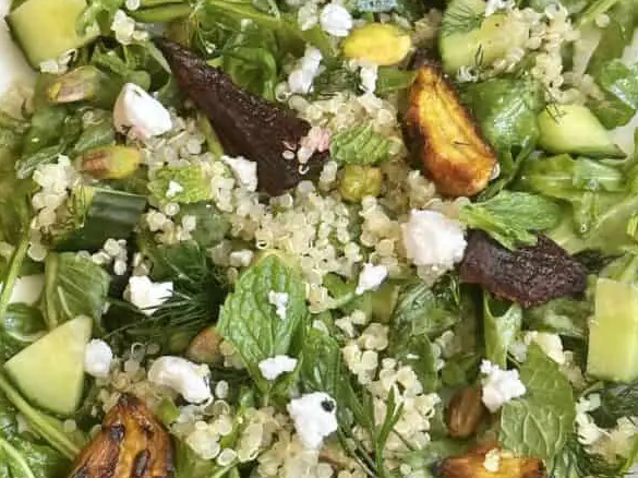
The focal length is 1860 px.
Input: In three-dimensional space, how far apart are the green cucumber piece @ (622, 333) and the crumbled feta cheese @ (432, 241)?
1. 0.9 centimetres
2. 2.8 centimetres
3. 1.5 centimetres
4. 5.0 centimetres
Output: 4
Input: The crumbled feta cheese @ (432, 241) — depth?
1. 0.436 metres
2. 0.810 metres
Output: 1
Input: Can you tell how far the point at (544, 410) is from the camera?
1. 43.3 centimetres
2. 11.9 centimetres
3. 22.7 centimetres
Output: 1
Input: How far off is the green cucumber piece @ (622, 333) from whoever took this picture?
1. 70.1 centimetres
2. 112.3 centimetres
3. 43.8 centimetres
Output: 3
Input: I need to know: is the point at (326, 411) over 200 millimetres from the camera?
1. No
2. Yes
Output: 2
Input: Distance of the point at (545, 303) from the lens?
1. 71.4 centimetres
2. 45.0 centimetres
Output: 2
